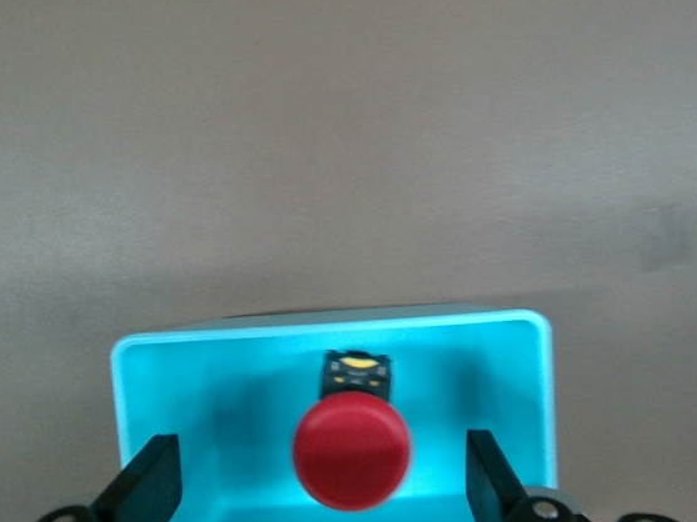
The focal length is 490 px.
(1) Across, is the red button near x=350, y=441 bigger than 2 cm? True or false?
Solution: True.
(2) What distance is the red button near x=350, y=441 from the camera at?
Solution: 147 mm.
